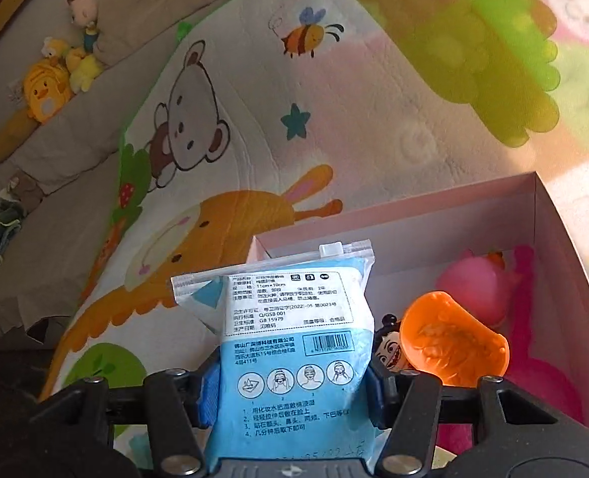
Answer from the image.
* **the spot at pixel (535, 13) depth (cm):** 23.8
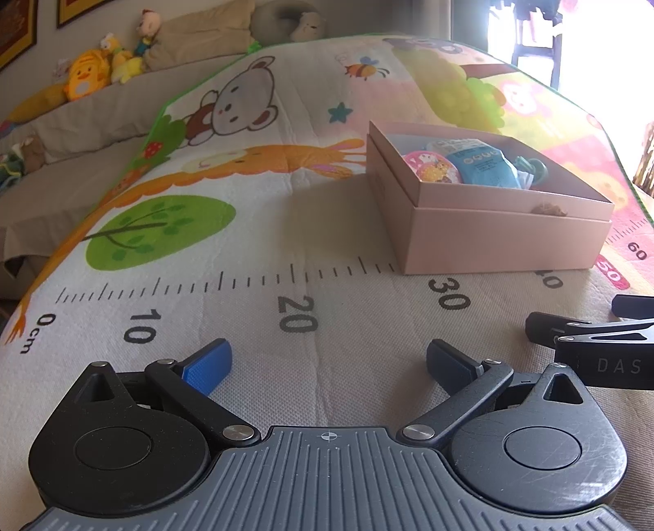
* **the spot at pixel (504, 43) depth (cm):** 219.4
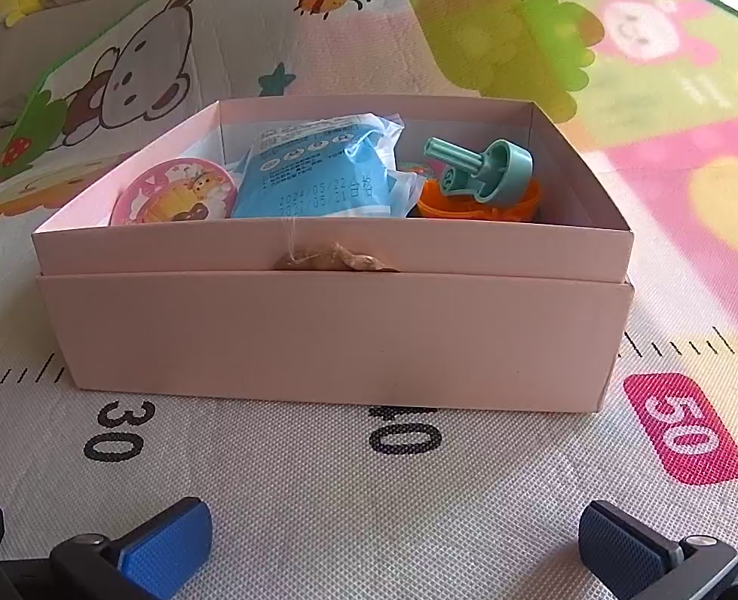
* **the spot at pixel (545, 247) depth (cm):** 15.5
